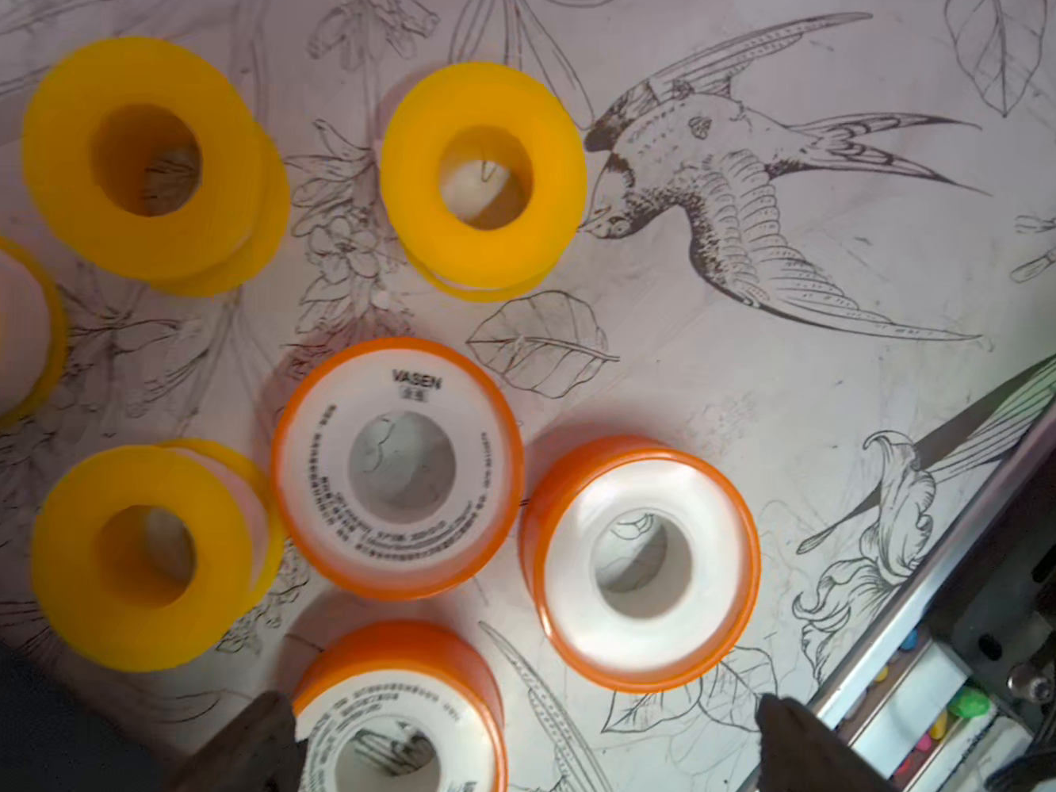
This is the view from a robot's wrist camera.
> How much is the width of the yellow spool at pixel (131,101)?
5.8 centimetres
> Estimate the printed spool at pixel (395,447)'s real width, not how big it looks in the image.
6.9 centimetres
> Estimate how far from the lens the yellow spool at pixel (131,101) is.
13.9 centimetres
